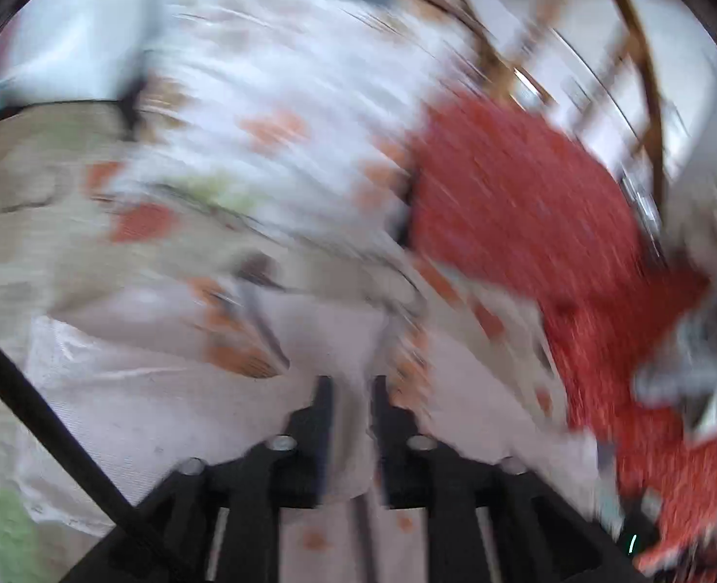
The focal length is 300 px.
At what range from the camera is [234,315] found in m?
0.274

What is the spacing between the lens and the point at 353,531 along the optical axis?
176mm

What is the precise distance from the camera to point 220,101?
29.9 centimetres

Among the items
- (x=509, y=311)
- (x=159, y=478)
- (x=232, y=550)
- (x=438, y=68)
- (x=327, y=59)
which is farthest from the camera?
(x=509, y=311)

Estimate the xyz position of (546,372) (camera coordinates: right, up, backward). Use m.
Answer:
(0.369, -0.152, -0.484)

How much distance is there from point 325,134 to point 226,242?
0.182 m

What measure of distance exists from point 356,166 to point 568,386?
581 mm

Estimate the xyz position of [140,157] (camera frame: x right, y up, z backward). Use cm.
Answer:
(-28.9, 18.4, -29.0)

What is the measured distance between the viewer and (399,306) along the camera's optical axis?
0.394 meters

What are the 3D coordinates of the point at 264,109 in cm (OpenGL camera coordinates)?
(-11.8, 23.3, -31.6)

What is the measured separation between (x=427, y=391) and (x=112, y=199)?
1.456ft

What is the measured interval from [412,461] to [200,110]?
0.420 metres

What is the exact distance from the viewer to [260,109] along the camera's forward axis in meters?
0.315

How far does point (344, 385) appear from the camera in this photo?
0.895ft

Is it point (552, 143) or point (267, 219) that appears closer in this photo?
point (267, 219)

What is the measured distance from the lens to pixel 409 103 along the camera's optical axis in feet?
1.120

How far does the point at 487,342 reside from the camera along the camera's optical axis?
442 mm

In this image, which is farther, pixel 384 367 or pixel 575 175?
pixel 575 175

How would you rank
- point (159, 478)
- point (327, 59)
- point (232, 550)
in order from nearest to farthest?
point (232, 550), point (159, 478), point (327, 59)

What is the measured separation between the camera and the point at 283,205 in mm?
367

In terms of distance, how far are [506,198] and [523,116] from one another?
16.3cm

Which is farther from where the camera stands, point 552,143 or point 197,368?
point 552,143

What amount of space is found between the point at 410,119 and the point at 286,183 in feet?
0.616
